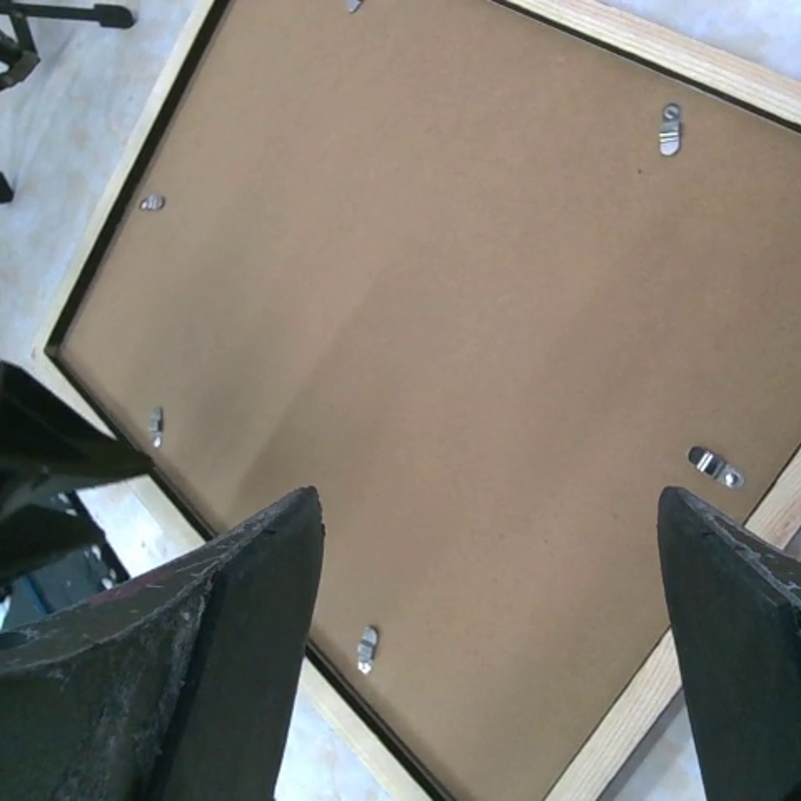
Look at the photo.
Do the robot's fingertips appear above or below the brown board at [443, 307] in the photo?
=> Below
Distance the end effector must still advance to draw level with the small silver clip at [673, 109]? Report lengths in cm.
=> 21.2
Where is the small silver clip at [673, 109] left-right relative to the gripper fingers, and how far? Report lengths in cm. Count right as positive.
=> 7.4
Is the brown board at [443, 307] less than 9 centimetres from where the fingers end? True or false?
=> False
